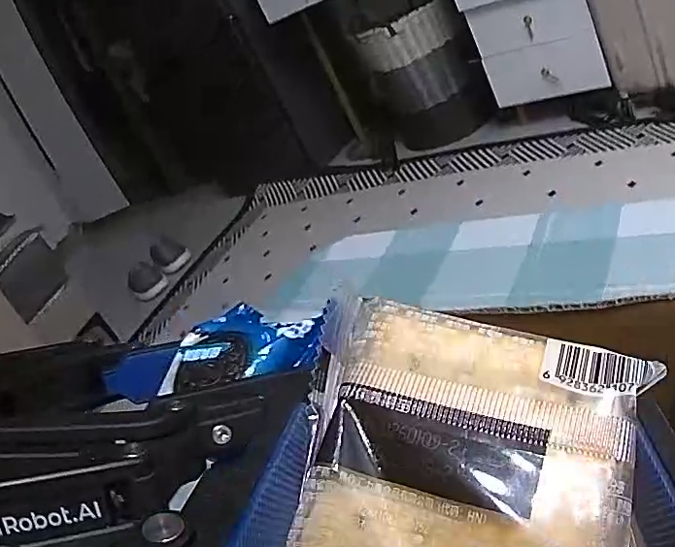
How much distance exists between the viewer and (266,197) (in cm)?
223.9

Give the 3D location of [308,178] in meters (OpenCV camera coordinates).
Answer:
(-0.112, -0.346, 2.188)

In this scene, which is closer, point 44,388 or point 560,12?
point 44,388

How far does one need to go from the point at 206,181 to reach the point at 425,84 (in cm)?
116.9

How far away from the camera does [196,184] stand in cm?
261.2

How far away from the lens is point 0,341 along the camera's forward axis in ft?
3.93

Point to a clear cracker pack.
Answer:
(467, 487)

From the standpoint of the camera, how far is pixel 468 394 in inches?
4.45

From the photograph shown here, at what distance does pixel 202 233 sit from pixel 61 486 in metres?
2.25

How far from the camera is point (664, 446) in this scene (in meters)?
0.09

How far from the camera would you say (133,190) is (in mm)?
2906

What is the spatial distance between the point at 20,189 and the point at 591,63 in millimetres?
2959

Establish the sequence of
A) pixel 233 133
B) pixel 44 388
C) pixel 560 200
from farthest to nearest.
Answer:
pixel 233 133, pixel 560 200, pixel 44 388

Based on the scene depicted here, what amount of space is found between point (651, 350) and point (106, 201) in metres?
3.12

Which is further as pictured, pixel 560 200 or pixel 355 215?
pixel 355 215

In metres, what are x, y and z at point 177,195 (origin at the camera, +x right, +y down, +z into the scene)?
(-0.789, -0.370, 2.816)

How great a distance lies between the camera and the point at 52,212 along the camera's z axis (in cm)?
318.5

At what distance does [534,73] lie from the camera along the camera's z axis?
157.5 centimetres
